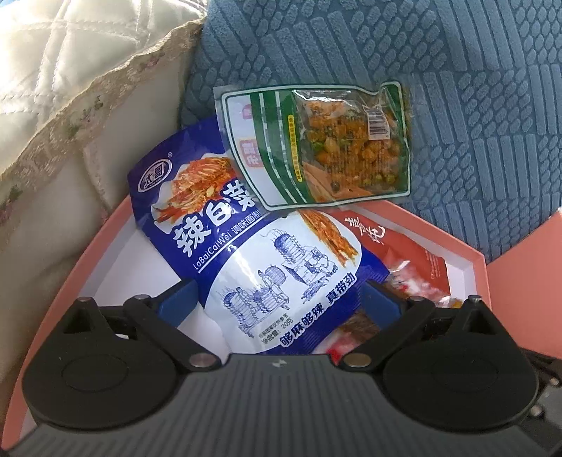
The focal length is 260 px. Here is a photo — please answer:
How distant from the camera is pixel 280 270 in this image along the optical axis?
0.515 feet

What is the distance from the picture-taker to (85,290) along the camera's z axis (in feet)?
0.39

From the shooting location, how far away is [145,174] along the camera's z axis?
15.8 centimetres

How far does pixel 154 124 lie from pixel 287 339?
16.9 cm

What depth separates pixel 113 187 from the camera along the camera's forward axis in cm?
13.5

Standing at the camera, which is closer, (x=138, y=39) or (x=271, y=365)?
(x=271, y=365)

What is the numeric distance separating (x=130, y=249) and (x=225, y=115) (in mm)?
118

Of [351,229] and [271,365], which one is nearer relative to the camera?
[271,365]

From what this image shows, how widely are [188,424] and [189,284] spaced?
92 mm

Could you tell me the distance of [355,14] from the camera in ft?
0.41

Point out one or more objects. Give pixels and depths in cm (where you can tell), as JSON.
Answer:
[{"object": "pink box", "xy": [479, 267], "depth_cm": 21.6}, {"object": "blue cushion", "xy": [422, 63], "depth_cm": 14.1}, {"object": "cream quilted cushion", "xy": [70, 105]}, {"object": "blue-and-white spicy snack bag", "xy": [253, 260], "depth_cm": 15.4}, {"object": "red packet", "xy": [418, 260], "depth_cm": 20.7}]

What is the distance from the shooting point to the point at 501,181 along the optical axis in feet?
0.55

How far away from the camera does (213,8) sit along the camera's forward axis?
128mm

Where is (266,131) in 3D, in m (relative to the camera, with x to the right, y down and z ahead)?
(-0.015, -0.069, 0.182)

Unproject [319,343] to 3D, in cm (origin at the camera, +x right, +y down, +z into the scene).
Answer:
(2.2, 7.8, 15.6)

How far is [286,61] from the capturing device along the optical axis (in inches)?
6.38

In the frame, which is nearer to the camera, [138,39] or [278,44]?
[138,39]

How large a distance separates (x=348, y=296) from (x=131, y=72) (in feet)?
0.63
